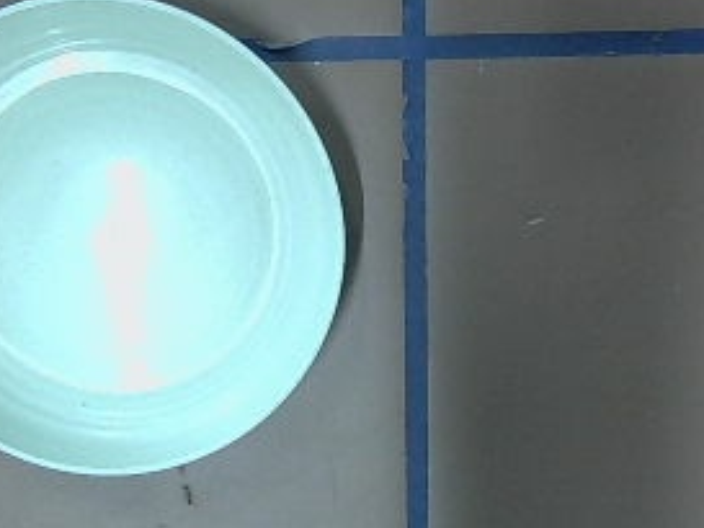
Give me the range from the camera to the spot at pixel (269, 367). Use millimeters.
506
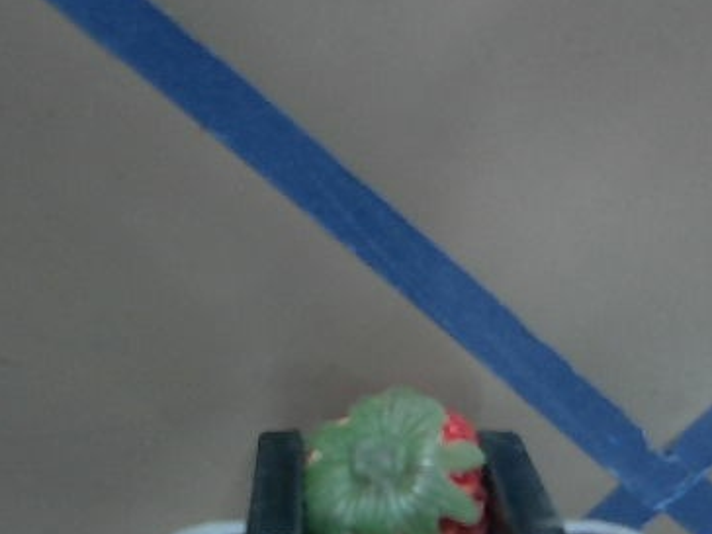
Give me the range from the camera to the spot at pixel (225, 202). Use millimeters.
144
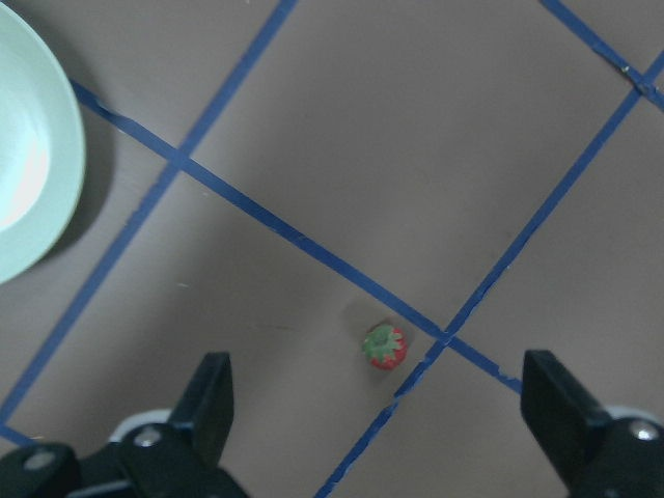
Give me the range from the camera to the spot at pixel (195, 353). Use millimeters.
360
